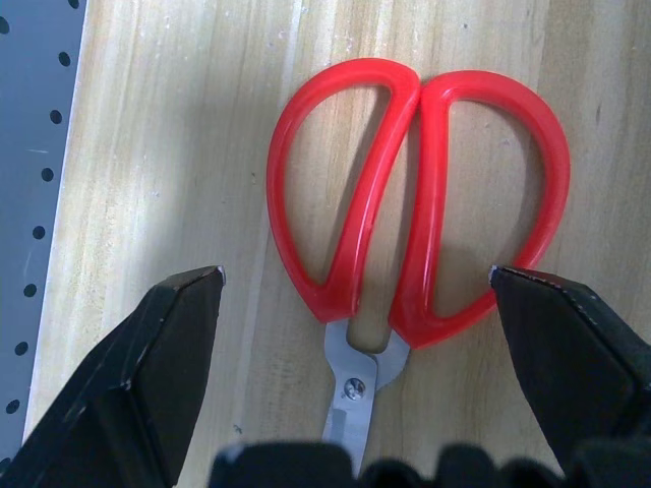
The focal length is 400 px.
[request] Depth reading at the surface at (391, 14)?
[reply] 13.0 cm
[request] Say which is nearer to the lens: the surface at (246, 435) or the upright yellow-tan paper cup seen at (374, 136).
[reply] Upright yellow-tan paper cup not found
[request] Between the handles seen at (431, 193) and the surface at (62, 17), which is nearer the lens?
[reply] The handles seen at (431, 193)
